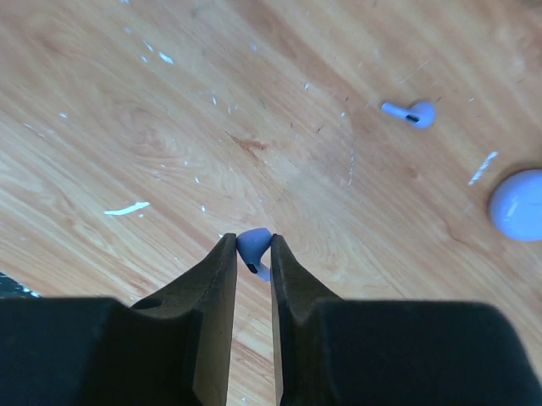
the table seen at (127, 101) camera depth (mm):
210
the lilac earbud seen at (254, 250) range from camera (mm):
136
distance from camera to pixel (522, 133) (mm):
215
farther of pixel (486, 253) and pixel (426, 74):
pixel (486, 253)
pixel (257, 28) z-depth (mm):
195
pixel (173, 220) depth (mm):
238
